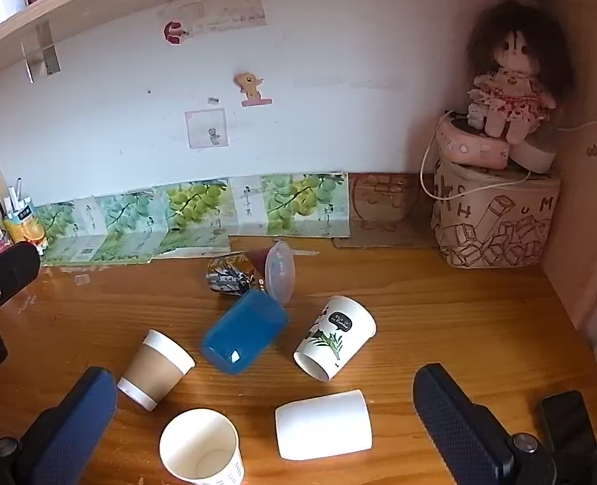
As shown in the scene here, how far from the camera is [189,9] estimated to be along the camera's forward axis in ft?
1.49

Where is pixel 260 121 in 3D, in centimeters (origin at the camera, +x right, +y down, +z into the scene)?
(-6.0, -20.2, 56.8)

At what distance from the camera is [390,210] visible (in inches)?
25.63

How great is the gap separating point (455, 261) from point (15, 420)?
2.356 feet

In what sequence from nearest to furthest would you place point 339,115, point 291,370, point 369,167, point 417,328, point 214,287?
1. point 291,370
2. point 417,328
3. point 214,287
4. point 339,115
5. point 369,167

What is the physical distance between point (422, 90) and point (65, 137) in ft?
2.19

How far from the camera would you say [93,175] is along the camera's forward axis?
0.63 m

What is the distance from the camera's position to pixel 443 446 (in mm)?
86

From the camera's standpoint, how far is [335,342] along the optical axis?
1.253ft

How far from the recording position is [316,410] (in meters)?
0.32

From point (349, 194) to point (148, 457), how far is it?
52.4cm

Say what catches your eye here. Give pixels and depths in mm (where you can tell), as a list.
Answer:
- blue plastic cup (243, 331): 407 mm
- plain white cup (323, 424): 303 mm
- clear lid (282, 272)
- leaf-printed cup (334, 338): 384 mm
- brown-sleeved paper cup (155, 369): 363 mm

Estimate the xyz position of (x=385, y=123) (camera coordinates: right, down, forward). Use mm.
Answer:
(147, -197, 558)

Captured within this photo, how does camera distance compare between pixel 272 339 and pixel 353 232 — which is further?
pixel 353 232

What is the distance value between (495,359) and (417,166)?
0.35 m

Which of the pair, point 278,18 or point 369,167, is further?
point 369,167

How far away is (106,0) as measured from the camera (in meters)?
0.27

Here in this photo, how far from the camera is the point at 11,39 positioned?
9.51 inches
